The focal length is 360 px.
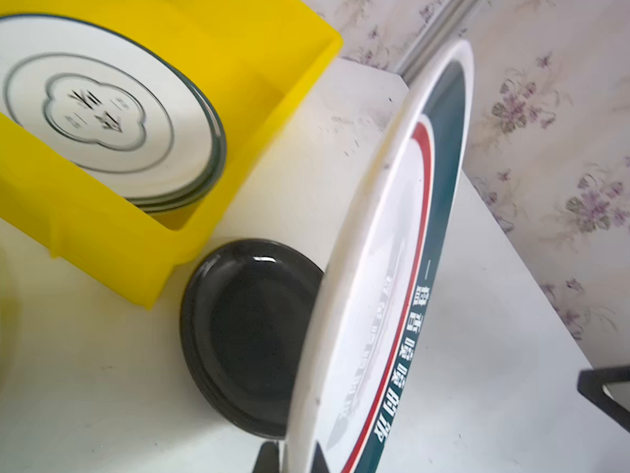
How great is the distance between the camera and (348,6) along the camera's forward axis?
2.105 feet

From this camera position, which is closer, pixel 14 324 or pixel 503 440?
pixel 14 324

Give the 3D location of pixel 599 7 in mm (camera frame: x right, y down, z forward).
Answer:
(435, -328, 605)

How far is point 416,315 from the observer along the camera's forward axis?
198 mm

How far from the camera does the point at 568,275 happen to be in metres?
0.662

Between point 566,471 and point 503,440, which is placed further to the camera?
point 566,471

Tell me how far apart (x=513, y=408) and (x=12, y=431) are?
1.501ft

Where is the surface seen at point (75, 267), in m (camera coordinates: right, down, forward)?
(-0.164, 0.020, 0.236)

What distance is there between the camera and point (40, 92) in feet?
0.857

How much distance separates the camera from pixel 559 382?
494mm

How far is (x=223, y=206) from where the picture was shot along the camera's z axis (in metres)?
0.207

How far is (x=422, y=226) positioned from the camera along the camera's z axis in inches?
7.00

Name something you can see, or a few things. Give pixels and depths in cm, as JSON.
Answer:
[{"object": "ringed plate", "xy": [86, 109], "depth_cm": 27.7}]

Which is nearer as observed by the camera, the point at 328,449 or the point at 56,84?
the point at 328,449

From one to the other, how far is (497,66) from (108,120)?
0.694 meters

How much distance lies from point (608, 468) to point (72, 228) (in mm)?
618

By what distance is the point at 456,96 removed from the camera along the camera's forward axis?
0.460ft

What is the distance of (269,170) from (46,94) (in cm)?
20.5
